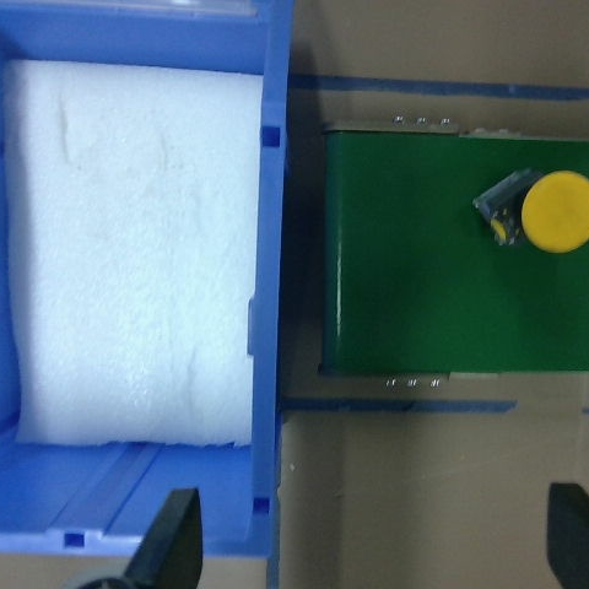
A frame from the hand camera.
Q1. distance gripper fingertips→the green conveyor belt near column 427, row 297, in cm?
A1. 20.7

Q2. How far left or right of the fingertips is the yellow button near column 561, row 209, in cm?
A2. right by 11.6

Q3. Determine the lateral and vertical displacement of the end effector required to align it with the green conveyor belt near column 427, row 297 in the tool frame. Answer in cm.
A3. right by 5.1, up by 3.6

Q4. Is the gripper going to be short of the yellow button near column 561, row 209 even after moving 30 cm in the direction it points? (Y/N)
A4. N

